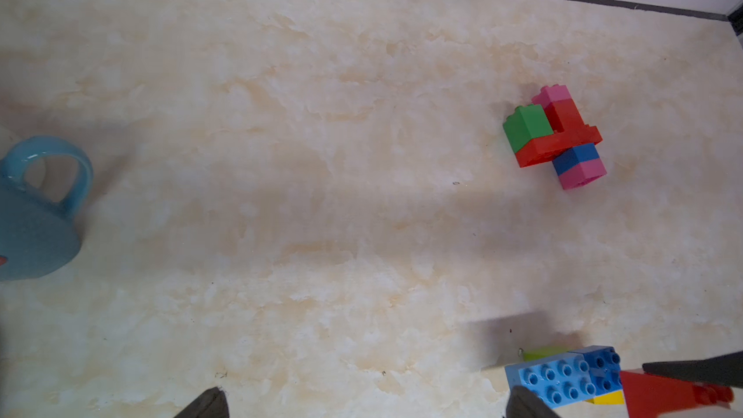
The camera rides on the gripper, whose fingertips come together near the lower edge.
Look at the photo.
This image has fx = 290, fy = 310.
Laterally, the blue floral ceramic mug at (19, 233) lies away from the gripper tips by 0.225 meters left.
Laterally, the blue lego brick at (582, 153) lies away from the gripper tips by 0.252 meters right.
The remaining forward travel before the fingers are even with the blue floral ceramic mug at (19, 233) is 0.111 meters.
The depth at the blue lego brick at (582, 153) is 0.337 meters.
